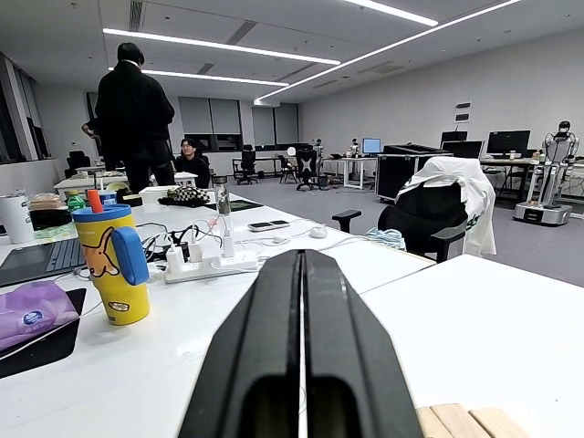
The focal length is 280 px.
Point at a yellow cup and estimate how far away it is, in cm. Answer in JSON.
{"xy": [108, 236], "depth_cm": 45.7}
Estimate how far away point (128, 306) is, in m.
0.499
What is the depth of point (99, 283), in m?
0.478
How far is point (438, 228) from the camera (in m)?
1.626
